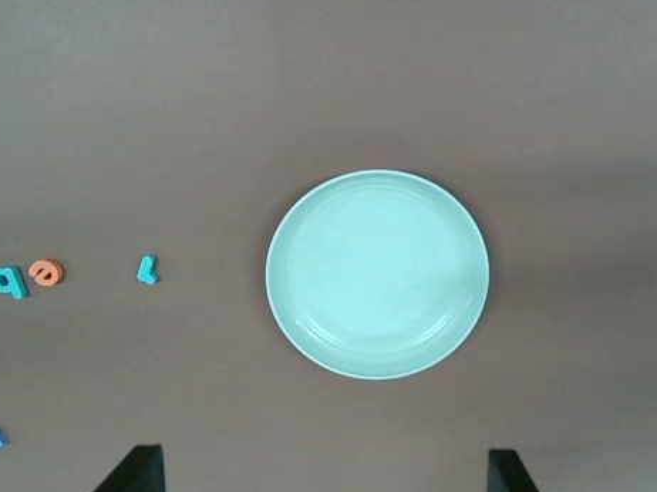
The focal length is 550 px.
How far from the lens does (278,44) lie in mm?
461

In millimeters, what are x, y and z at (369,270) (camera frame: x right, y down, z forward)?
(38, 23, 509)

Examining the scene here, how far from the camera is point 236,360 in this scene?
54.8cm

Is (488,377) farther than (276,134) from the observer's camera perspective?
Yes

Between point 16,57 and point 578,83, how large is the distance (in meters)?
0.471

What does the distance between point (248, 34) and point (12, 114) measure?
0.217 m

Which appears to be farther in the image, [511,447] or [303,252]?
[511,447]

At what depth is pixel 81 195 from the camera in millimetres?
509

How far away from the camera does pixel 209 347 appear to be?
54.5cm

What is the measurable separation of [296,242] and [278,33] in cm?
17.7

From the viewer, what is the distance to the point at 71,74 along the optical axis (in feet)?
1.573

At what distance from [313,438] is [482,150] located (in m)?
0.335

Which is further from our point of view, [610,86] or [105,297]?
[105,297]

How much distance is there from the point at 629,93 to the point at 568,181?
87mm

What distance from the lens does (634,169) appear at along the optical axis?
0.468 m

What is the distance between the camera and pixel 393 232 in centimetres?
49.7

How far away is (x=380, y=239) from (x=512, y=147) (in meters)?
0.141

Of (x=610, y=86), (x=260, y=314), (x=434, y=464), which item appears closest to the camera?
(x=610, y=86)

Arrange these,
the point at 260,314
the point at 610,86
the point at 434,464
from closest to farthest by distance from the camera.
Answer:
1. the point at 610,86
2. the point at 260,314
3. the point at 434,464

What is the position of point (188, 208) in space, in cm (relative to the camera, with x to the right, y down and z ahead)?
(-12.5, -3.4, 50.6)

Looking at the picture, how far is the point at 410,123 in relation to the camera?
471 millimetres

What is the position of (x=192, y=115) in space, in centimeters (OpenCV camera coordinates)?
(-11.5, -11.1, 48.2)

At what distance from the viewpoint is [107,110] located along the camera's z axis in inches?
19.13
